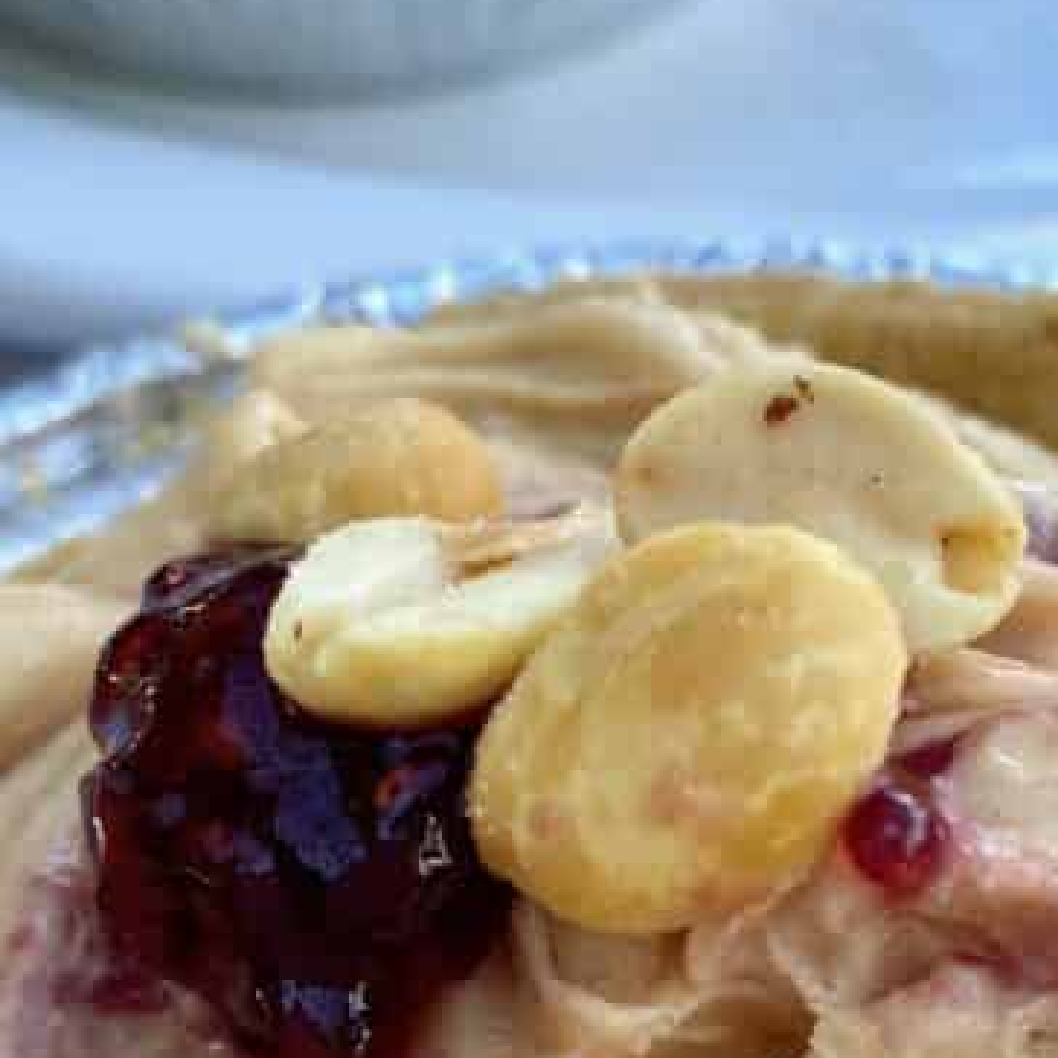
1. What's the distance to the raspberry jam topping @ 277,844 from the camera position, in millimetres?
~172 mm
